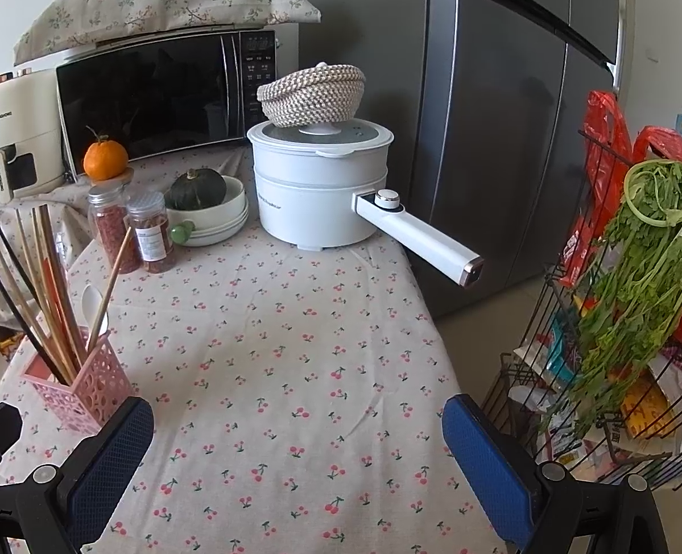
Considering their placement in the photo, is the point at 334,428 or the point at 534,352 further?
the point at 534,352

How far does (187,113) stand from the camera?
0.599 meters

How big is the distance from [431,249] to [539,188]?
23.28 inches

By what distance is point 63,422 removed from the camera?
25.5cm

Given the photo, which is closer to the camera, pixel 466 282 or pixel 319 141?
pixel 466 282

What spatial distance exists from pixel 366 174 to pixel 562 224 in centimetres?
85.6

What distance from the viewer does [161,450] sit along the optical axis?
27.5cm

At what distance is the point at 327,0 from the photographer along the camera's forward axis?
67.3cm

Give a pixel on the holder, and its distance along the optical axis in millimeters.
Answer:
(87, 388), 230 millimeters

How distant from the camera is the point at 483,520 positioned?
238 millimetres

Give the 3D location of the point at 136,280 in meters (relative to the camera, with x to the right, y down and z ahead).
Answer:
(-0.314, 0.002, 0.477)

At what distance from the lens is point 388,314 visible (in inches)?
18.18

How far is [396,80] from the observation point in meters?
0.600

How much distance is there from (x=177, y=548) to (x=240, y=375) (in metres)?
0.200

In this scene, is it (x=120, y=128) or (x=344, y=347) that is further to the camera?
(x=120, y=128)

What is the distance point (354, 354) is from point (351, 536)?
0.210m

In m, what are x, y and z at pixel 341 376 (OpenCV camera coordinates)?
(0.001, 0.109, 0.374)

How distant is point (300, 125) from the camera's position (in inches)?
19.54
